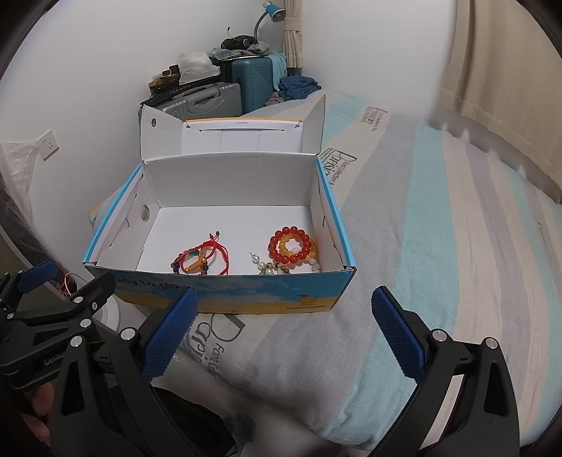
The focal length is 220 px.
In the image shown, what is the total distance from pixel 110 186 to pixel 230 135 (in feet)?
2.264

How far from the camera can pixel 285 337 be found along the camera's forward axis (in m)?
0.277

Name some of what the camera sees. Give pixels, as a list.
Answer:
- curtain (509, 70)

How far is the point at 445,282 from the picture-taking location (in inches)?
12.95

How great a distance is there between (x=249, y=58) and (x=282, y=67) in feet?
0.743

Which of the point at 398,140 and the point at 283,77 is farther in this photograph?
the point at 283,77

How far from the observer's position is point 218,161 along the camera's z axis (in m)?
0.365

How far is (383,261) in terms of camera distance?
362mm

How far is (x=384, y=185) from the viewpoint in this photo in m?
0.541

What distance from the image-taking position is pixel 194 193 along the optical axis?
41.0 cm

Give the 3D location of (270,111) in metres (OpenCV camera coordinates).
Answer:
(-0.080, -0.556, 0.913)

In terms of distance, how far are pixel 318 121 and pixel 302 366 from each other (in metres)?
0.421

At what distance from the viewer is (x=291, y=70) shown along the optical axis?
1085 mm

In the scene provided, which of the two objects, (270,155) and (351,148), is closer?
(270,155)

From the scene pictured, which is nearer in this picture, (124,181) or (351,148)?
(351,148)

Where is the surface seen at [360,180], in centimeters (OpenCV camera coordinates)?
(19.5, -13.1, 54.6)

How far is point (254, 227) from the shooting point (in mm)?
406

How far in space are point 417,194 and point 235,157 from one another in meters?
0.488
